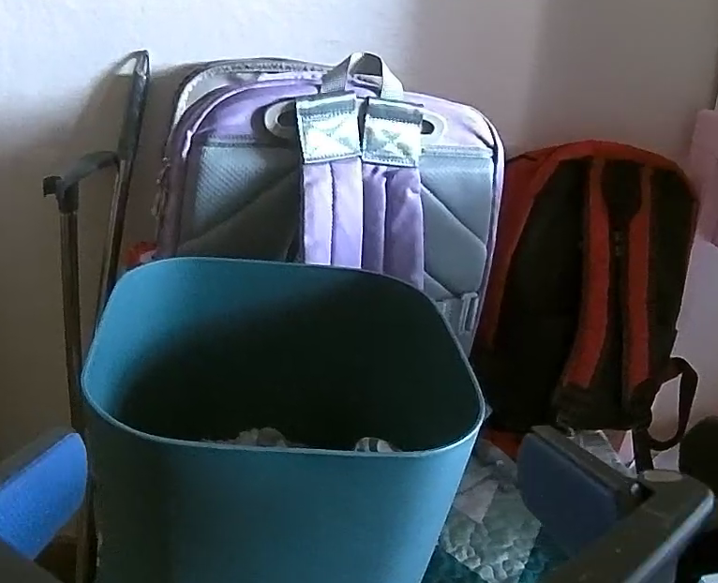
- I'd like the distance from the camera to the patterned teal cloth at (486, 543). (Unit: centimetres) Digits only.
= 67.6
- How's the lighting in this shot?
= It's fairly dim, with soft light and dark shadows in places.
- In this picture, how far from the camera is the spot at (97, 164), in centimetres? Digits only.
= 67.6
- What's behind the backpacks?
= A plain pale wall.
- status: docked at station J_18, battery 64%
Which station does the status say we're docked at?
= Station J_18
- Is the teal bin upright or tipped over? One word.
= Upright
